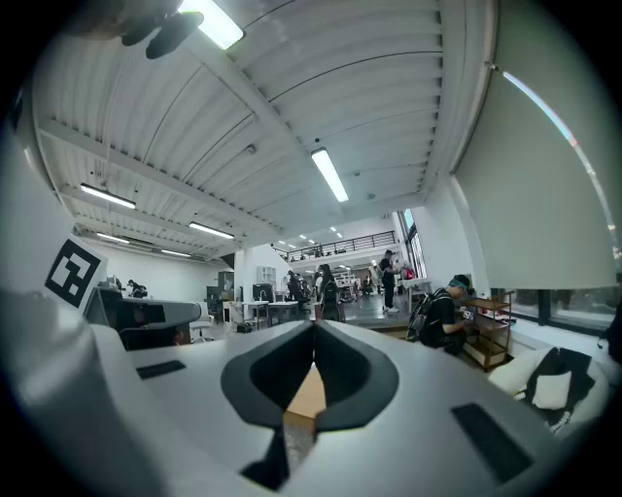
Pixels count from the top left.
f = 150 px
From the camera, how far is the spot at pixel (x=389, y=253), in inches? approx. 149.9in
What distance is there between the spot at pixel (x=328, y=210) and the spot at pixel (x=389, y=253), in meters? approx. 2.082m
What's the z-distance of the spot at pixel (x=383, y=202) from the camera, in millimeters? approx. 3112mm
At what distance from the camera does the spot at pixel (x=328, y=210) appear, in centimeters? approx. 339.9cm
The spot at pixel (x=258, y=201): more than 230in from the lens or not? no
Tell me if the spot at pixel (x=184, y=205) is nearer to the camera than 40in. no
